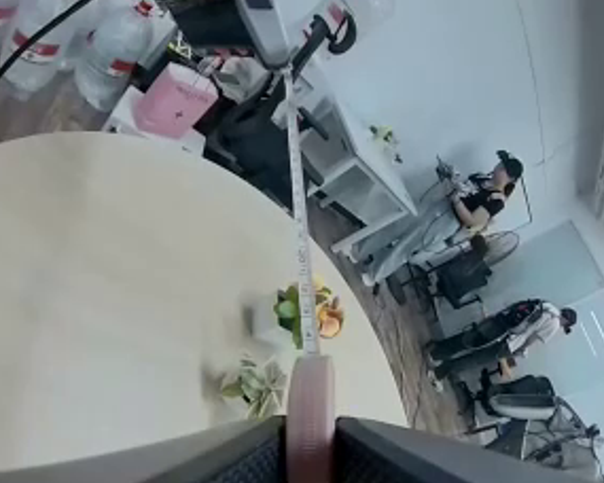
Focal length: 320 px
Checking: how far is the surface at column 393, row 102 from my camera right now in centimeters? 217
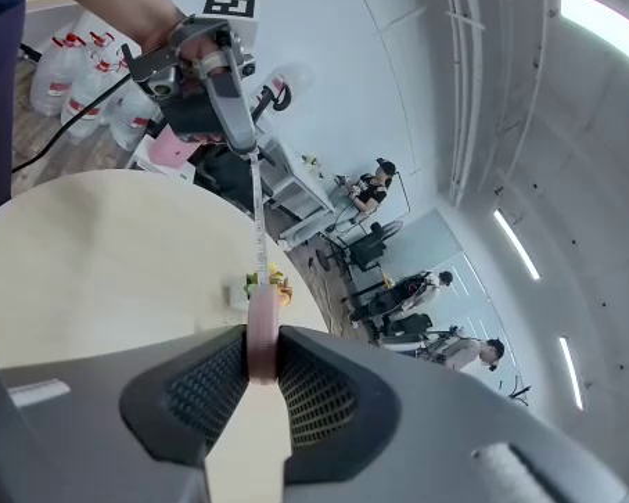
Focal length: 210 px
Checking: how far is the pink case near column 261, row 331 from my camera right now in centimeters? 9
